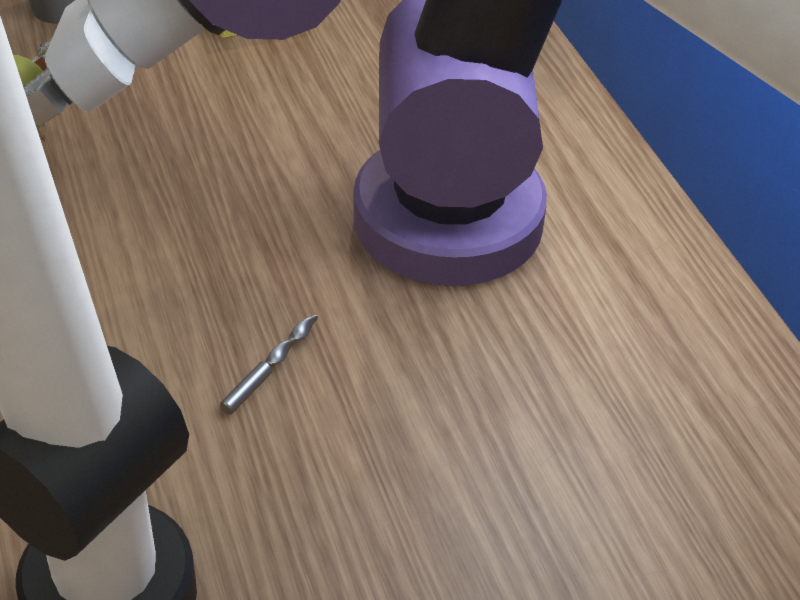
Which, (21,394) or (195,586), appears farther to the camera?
(195,586)

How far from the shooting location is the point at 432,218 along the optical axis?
3.136 ft

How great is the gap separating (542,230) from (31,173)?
19.76 inches

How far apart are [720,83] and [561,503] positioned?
0.488 m

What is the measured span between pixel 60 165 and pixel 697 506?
1.776ft

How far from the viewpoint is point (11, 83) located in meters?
0.540

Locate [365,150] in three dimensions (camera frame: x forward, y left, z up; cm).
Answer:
(106.9, 2.7, 11.7)

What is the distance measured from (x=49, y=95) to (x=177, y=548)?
0.309 metres

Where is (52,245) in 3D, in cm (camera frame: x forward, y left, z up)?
(58.2, 14.8, 2.3)

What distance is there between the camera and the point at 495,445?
86.0 cm

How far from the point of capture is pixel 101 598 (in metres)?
0.718

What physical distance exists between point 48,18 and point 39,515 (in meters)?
0.646

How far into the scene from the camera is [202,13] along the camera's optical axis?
2.842ft

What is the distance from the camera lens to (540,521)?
81.9cm

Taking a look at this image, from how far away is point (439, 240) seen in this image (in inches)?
37.16

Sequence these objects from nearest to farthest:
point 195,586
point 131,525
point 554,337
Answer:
point 131,525 < point 195,586 < point 554,337

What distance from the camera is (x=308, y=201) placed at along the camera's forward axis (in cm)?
102.3

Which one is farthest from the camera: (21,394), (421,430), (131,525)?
(421,430)

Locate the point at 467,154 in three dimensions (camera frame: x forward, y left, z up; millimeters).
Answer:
(891, -44, 95)

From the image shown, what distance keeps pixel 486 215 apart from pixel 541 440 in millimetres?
180

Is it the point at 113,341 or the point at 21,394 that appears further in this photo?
the point at 113,341

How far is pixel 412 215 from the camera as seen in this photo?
0.962m

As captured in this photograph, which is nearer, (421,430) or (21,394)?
(21,394)
